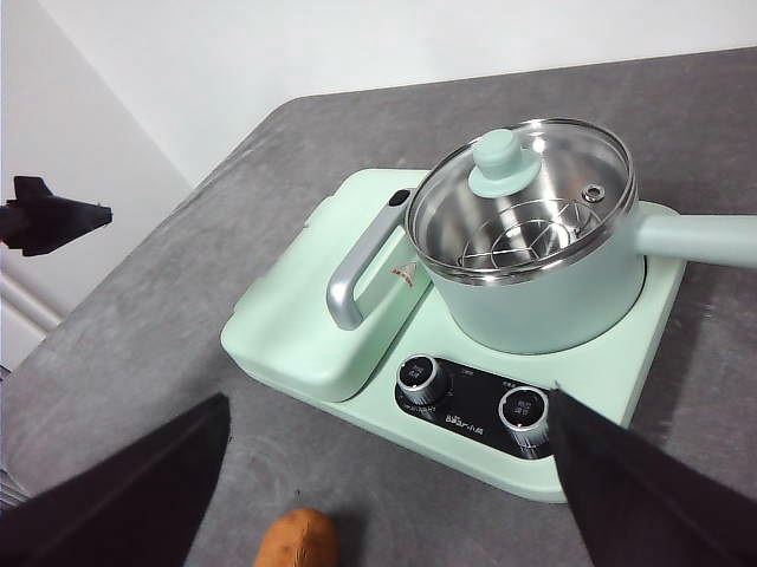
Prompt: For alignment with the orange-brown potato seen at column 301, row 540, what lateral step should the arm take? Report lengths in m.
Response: 0.061 metres to the left, more or less.

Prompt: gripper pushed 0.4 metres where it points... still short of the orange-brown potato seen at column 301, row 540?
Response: No

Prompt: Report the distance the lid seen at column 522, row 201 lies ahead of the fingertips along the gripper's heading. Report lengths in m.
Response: 0.250 metres in the pointing direction.

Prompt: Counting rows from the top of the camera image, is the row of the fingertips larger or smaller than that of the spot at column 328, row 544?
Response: The row number is smaller for the fingertips.

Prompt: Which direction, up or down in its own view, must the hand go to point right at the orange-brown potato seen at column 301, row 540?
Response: Down from the camera's view.

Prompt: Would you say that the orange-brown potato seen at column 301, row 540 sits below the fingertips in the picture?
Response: Yes.

